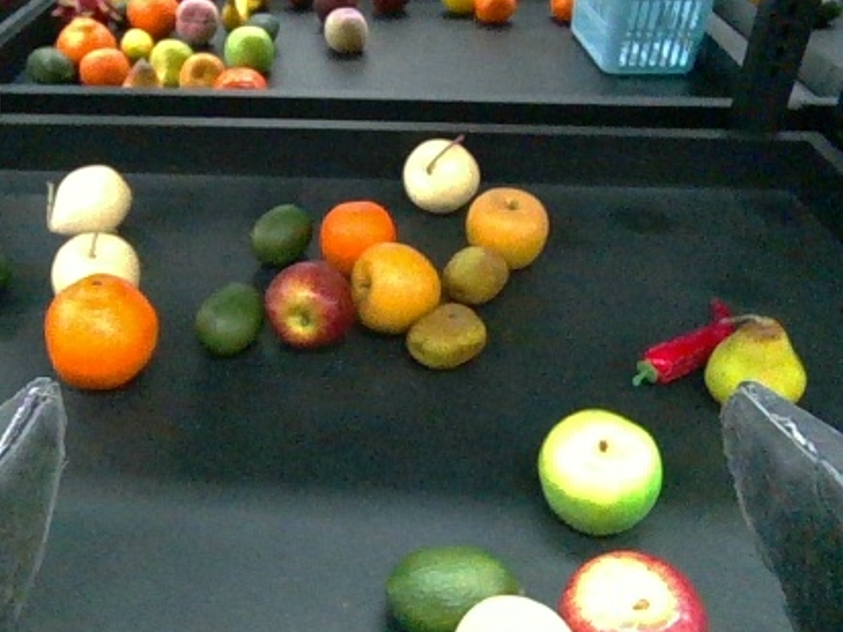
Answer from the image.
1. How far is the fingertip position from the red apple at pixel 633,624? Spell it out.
four hundred forty-four millimetres
